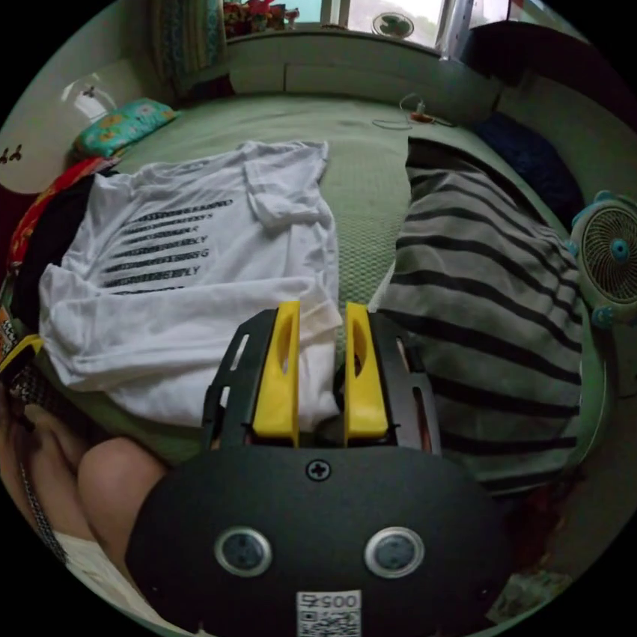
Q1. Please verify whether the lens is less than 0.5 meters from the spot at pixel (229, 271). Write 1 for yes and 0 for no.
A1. 1

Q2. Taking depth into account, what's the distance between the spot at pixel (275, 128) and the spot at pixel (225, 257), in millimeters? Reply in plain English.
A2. The distance of the spot at pixel (275, 128) from the spot at pixel (225, 257) is about 594 millimeters.

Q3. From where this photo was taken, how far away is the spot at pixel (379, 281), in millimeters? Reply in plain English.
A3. The range from the camera to the spot at pixel (379, 281) is 245 millimeters.

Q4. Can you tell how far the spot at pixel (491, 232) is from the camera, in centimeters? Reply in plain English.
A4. The estimated depth of the spot at pixel (491, 232) from the camera is 14.6 centimeters.

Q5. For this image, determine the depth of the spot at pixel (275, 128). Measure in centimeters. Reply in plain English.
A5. Along the camera's viewing axis, the spot at pixel (275, 128) is 50.8 centimeters out.

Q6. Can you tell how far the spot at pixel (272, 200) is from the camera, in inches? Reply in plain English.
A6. The camera is separated from the spot at pixel (272, 200) by 11.2 inches.

